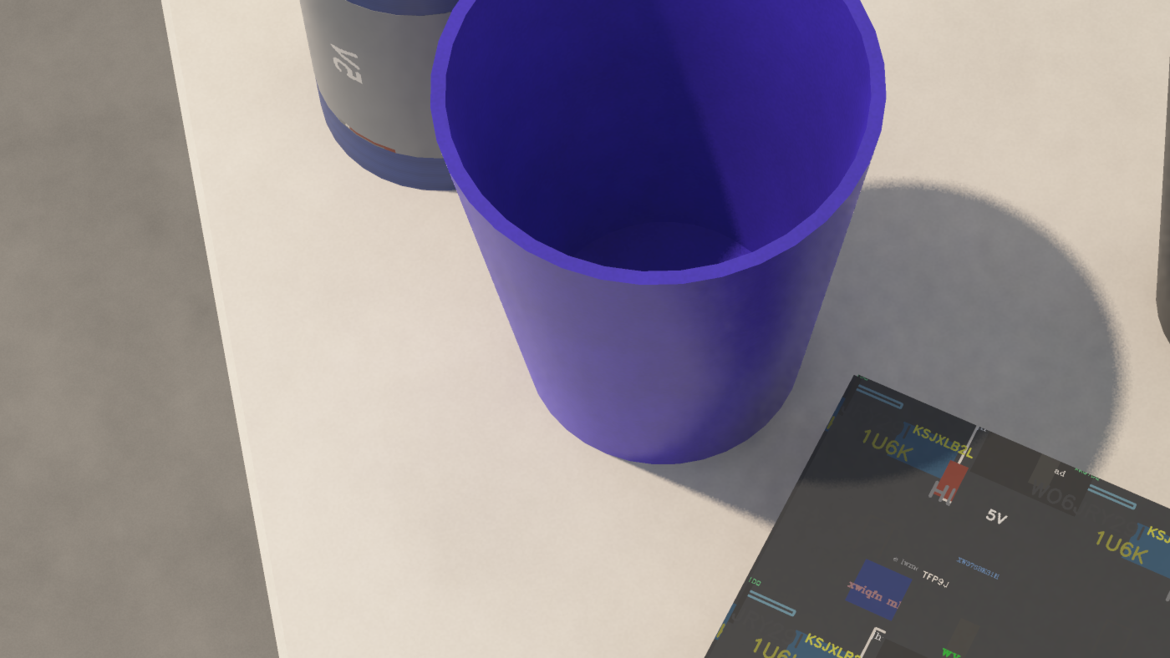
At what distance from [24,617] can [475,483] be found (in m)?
0.69

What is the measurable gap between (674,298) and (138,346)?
829 millimetres

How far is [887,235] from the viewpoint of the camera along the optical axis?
2.436 feet

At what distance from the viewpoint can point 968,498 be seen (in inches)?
26.49

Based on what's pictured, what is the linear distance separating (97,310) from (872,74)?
84.3cm

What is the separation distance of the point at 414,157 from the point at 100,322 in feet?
2.34

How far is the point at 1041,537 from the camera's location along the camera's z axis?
66.8 centimetres

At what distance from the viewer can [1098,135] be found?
29.66 inches

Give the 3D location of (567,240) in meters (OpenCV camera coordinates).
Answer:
(-0.004, -0.020, 0.732)

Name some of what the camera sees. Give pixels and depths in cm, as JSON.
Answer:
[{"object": "cup", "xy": [656, 189], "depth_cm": 73.2}]

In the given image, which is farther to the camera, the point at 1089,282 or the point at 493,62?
the point at 1089,282

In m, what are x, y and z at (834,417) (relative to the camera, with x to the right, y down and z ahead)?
(0.053, 0.019, 0.684)

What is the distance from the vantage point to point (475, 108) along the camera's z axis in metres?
0.66

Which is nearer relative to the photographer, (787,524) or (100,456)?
(787,524)

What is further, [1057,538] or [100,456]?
[100,456]

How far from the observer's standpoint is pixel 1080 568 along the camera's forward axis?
664 mm

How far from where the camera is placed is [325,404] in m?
0.73

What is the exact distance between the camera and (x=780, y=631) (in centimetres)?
66.0
